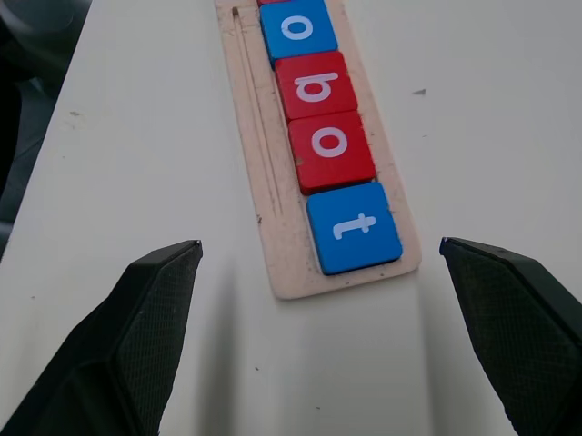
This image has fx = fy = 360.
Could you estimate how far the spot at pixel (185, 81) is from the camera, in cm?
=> 17.3
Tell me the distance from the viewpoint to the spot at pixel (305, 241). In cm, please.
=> 14.1
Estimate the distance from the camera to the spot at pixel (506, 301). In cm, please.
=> 7.4
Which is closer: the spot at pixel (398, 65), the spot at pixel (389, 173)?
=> spot at pixel (389, 173)
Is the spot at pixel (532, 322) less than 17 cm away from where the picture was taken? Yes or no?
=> Yes
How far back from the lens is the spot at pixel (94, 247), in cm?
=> 15.2
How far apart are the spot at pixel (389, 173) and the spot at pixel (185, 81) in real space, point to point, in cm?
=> 10.6
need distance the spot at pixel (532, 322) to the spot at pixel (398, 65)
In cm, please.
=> 14.5
